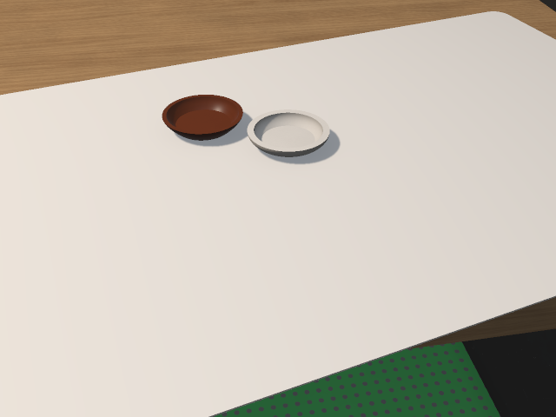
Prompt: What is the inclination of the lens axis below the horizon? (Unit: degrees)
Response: 37

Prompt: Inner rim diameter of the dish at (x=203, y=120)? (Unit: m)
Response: 0.046

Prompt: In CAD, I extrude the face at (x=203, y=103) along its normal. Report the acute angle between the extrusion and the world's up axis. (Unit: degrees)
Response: 50

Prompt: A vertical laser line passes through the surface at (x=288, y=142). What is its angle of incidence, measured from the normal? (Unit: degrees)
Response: 0

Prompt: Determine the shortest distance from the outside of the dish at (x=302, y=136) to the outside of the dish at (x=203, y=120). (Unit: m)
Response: 0.007

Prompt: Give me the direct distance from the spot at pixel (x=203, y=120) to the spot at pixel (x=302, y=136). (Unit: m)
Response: 0.067

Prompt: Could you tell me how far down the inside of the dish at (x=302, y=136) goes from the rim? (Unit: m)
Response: 0.007

